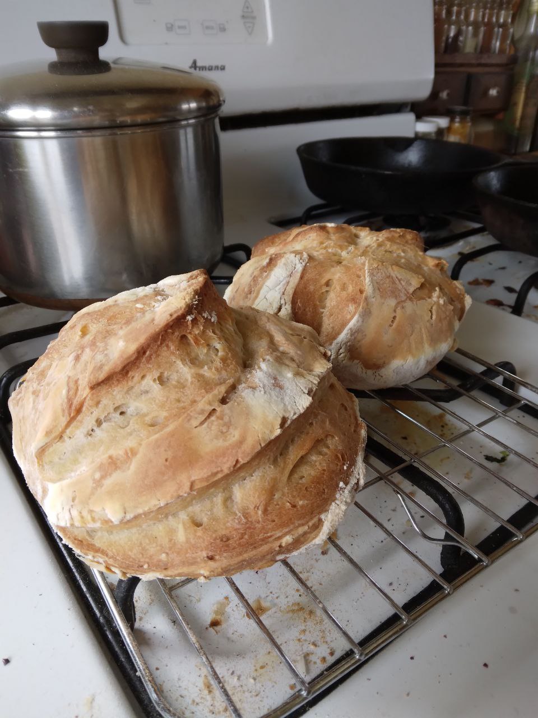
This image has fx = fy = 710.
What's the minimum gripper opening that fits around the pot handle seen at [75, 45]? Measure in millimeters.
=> about 66mm
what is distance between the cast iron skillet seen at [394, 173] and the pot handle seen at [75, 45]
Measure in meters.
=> about 0.328m
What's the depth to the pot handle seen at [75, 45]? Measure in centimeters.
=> about 59.0cm
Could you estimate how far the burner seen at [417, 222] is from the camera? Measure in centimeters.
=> about 87.0cm
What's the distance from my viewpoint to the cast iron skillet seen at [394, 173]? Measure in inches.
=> about 28.6in
